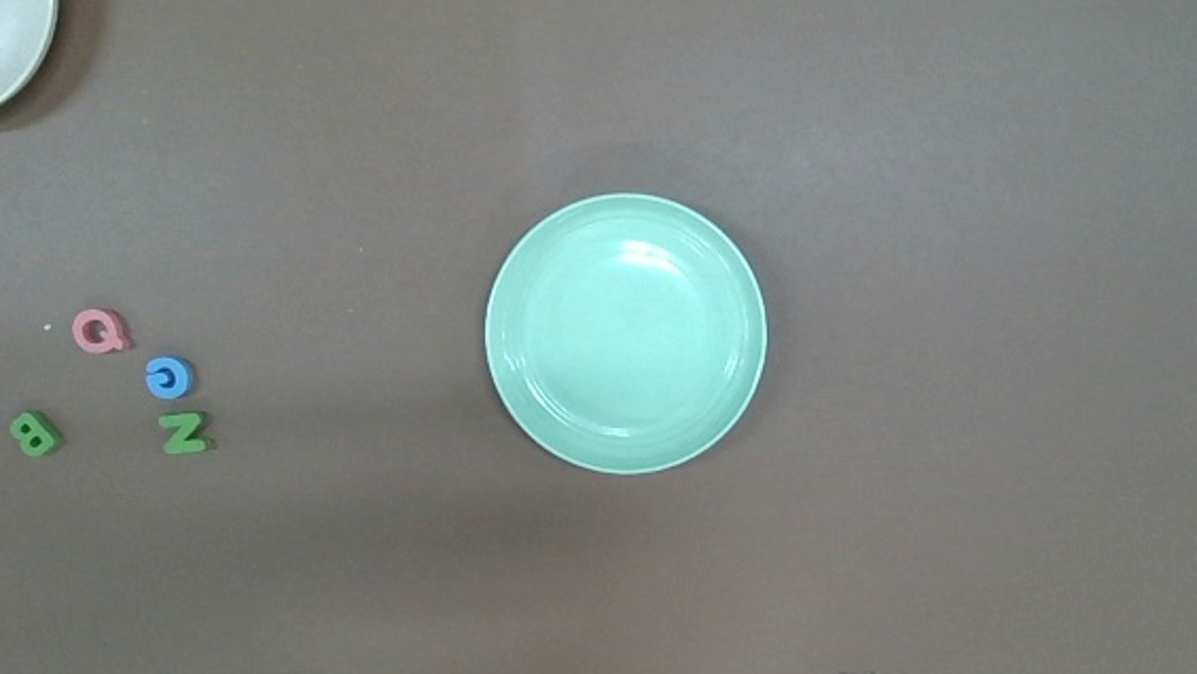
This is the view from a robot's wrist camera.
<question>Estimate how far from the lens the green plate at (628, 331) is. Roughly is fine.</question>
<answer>Approximately 60 centimetres</answer>
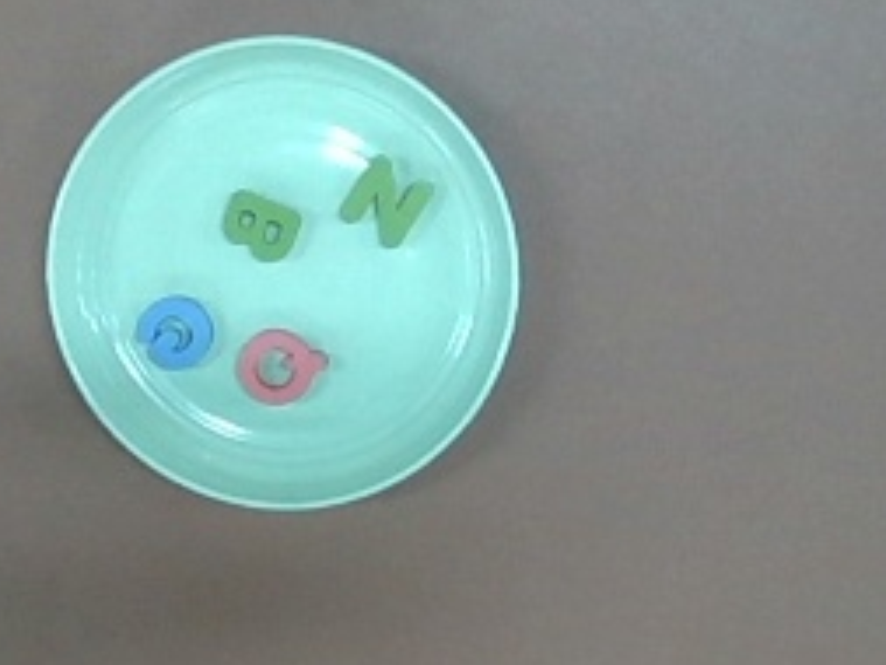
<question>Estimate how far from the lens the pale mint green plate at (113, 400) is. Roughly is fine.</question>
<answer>Approximately 59 centimetres</answer>
